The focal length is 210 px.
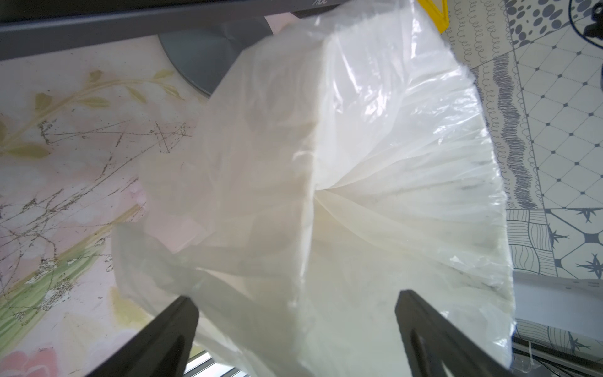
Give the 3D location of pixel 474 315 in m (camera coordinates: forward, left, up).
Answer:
(0.162, -0.136, -0.095)

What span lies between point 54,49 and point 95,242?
0.220 meters

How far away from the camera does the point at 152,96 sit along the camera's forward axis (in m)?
0.294

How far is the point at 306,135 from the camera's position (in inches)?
2.47

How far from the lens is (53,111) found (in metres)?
0.238

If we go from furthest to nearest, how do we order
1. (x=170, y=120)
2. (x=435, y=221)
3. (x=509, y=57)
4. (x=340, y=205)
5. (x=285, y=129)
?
1. (x=509, y=57)
2. (x=170, y=120)
3. (x=340, y=205)
4. (x=435, y=221)
5. (x=285, y=129)

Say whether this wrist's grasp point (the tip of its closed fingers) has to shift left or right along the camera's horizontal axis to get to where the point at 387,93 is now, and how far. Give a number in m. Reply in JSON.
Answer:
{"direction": "right", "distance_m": 0.043}

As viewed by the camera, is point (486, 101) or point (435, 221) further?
point (486, 101)

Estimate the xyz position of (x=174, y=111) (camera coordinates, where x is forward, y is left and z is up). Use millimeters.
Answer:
(307, 180, 99)

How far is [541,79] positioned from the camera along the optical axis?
0.487m

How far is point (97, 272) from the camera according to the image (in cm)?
23.9

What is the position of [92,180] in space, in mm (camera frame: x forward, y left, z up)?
(247, 241, 3)

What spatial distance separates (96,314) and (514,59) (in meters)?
0.914

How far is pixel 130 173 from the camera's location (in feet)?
0.880

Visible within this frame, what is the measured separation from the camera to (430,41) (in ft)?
0.426

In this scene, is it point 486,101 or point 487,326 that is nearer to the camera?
point 487,326

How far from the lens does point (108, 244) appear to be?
24.8 centimetres

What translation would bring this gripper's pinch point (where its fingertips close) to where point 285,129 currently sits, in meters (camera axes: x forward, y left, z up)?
(-0.028, 0.004, 0.067)

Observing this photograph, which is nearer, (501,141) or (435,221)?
(435,221)

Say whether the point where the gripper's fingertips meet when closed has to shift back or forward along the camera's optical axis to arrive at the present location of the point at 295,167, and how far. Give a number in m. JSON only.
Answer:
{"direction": "back", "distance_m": 0.032}

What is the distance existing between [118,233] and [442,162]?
1.189ft

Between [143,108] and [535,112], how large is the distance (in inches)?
31.75

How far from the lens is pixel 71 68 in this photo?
0.252 metres

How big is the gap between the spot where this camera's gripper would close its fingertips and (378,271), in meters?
0.158

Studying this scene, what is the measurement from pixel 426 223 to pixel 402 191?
4.0 centimetres

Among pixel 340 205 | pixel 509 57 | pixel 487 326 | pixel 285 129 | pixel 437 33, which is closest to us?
pixel 285 129

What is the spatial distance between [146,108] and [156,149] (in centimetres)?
5.4
